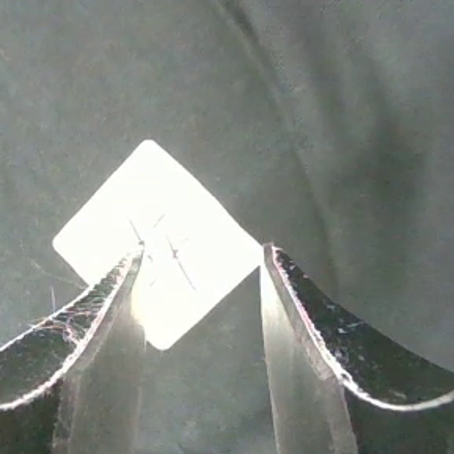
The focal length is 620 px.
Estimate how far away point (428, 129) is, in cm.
17.0
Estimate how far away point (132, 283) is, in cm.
12.3
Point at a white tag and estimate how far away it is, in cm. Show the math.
Pixel: (167, 217)
Endpoints: (97, 188), (216, 302)
Span in pixels = √((216 − 97)² + (302 − 188)²) = 165 px
True span ≈ 5.2 cm
Distance from the camera = focal length × true span ÷ span in pixels = 620 × 5.2 ÷ 165 = 19.5 cm
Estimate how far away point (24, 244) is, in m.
0.202
